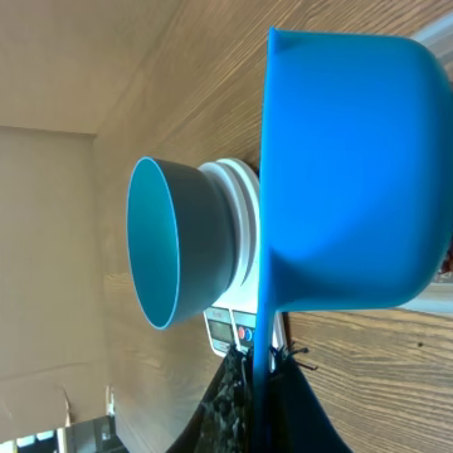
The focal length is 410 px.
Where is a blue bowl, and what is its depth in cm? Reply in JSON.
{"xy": [178, 212], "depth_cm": 33.2}
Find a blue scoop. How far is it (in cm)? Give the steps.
Pixel: (363, 144)
Edges: (262, 222), (452, 230)
Size in pixels = sqrt((452 - 262)**2 + (230 - 222)**2) = 190 px
Physical size ~ 4.4 cm
Distance from the camera = focal length * physical size / size in pixels = 410 * 4.4 / 190 = 9.5 cm
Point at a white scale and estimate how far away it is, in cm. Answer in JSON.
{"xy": [230, 313], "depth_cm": 44.2}
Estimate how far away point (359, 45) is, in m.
0.10
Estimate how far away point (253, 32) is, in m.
0.41
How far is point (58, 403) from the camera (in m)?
1.05
